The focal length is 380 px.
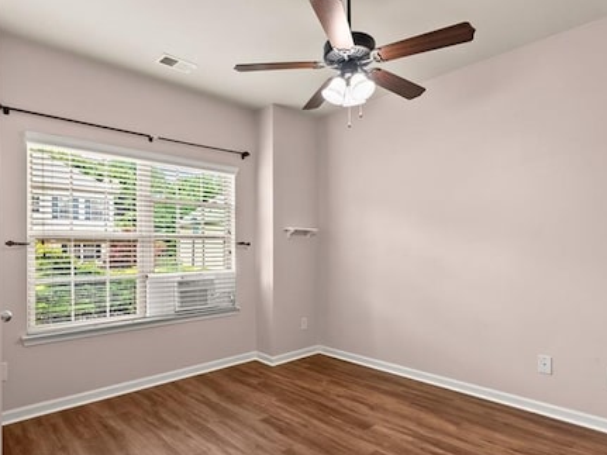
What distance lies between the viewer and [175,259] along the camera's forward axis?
11.8ft

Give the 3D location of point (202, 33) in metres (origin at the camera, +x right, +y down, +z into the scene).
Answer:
(-0.70, -1.34, 2.69)

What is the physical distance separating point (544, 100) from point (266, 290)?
2920mm

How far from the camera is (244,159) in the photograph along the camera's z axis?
4.14 metres

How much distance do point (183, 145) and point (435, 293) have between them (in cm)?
267

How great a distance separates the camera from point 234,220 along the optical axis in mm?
4031

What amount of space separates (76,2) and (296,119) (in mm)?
2327

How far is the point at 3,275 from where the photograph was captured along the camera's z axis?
2.64 metres

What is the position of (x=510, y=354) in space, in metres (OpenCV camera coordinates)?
(1.58, 0.97, 2.93)

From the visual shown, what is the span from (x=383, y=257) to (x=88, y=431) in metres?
2.78

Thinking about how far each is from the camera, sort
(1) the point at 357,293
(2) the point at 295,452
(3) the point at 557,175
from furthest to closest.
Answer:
(1) the point at 357,293
(3) the point at 557,175
(2) the point at 295,452

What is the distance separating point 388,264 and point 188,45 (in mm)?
2537

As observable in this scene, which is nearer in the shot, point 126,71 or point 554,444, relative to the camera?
point 554,444

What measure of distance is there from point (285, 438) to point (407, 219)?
2166 mm

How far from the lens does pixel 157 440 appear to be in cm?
236

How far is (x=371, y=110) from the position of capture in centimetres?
394

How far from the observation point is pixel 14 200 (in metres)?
2.71

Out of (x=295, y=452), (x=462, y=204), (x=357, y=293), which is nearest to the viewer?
(x=295, y=452)

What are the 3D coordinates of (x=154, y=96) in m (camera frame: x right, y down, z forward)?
(-1.33, -1.16, 3.45)

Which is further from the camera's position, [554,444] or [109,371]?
[109,371]

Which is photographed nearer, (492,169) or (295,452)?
(295,452)

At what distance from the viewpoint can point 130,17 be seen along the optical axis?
98.5 inches

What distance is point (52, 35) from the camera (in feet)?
8.89
